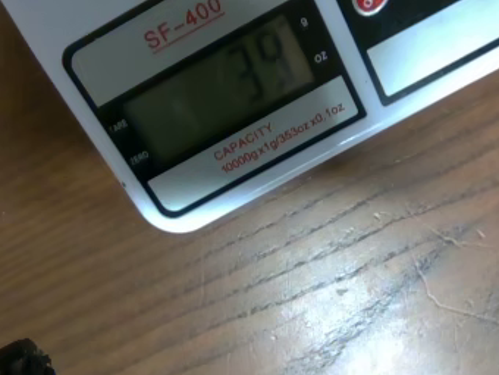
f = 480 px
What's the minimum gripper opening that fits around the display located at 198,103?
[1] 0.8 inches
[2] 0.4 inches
[1] 0.8 inches
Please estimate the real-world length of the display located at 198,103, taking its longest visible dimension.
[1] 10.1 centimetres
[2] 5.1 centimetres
[2] 5.1 centimetres
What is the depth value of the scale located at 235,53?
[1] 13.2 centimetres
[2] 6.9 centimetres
[1] 13.2 centimetres
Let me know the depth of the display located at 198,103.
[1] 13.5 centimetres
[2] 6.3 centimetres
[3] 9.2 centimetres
[1] 13.5 centimetres
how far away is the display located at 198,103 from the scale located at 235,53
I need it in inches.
0.7 inches
